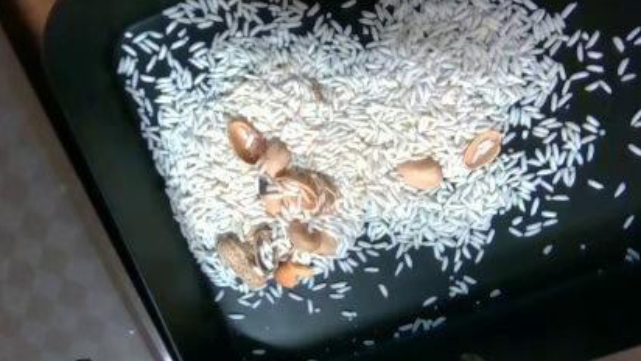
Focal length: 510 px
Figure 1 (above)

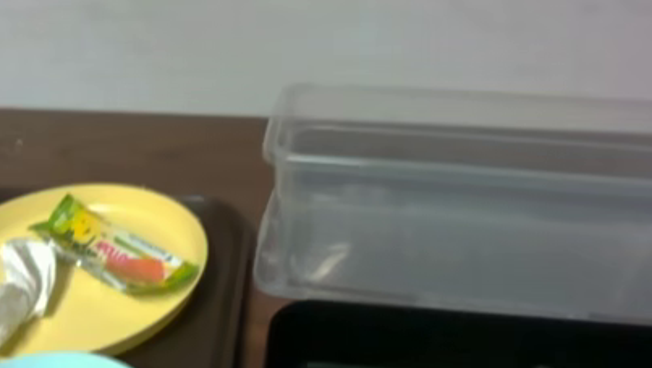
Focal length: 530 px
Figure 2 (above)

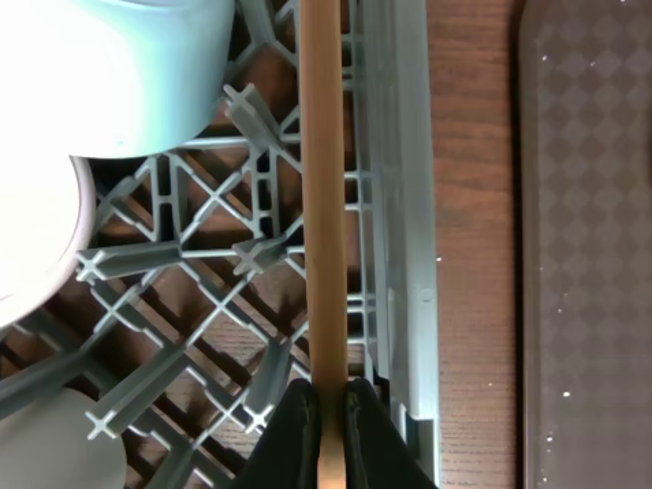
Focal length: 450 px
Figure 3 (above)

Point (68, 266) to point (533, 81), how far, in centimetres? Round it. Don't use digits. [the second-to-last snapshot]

Fifty-one centimetres

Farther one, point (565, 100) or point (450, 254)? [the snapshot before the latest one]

Point (565, 100)

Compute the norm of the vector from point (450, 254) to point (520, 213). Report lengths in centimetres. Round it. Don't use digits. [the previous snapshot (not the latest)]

Five centimetres

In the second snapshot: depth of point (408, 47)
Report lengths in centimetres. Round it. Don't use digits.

Fifty-nine centimetres

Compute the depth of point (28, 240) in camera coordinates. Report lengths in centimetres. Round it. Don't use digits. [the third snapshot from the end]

Twenty-one centimetres

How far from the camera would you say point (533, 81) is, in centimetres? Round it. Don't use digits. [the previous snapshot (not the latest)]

Sixty-one centimetres

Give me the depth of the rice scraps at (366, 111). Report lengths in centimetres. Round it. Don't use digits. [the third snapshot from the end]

Twenty-one centimetres

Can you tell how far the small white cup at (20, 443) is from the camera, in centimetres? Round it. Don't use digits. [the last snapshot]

Seventeen centimetres

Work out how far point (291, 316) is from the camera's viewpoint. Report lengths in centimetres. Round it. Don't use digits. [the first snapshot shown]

Twenty-two centimetres

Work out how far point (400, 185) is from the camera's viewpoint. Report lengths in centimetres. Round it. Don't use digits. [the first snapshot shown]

Twenty-one centimetres

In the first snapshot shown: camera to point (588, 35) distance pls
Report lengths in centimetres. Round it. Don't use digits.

Twenty-one centimetres

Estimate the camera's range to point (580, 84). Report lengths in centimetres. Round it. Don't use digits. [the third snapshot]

Twenty-three centimetres

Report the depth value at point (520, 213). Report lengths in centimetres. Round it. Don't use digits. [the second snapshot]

Thirty-three centimetres

